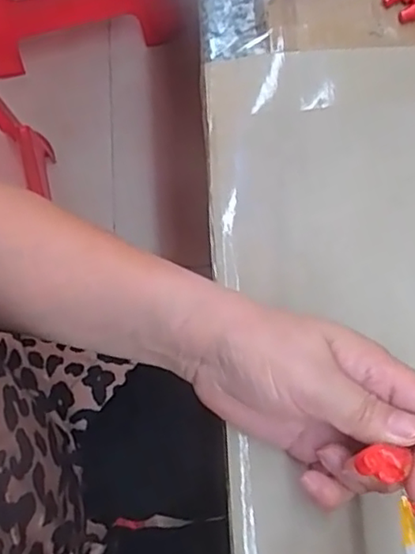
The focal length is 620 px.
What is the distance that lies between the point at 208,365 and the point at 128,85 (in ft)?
3.308

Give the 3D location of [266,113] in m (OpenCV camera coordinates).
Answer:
(0.034, -0.092, 0.355)

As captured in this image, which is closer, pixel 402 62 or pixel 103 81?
pixel 402 62

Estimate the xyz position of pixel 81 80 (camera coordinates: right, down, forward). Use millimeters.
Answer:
(-248, -384, 1233)

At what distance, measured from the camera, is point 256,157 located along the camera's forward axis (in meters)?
0.350

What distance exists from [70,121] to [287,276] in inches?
40.91

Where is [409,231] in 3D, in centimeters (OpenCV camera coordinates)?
(11.0, -2.5, 33.7)

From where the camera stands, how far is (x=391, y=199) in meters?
0.340

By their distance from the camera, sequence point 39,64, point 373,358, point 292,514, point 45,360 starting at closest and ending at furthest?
1. point 373,358
2. point 292,514
3. point 45,360
4. point 39,64

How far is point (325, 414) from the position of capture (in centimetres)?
25.9

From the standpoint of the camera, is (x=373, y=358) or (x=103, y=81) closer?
(x=373, y=358)

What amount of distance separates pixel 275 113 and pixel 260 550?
0.763 ft

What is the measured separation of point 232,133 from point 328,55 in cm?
7.4

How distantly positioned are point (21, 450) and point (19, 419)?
1.3cm

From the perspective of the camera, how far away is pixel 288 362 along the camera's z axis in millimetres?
258

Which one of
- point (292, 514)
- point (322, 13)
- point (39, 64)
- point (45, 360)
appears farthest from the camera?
point (39, 64)

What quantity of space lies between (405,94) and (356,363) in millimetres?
177

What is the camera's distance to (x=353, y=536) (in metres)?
0.297

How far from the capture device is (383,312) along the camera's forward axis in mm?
328

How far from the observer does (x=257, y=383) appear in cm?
26.3

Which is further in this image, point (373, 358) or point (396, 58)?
point (396, 58)

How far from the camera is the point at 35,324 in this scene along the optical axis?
308 millimetres

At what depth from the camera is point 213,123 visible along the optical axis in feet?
1.164
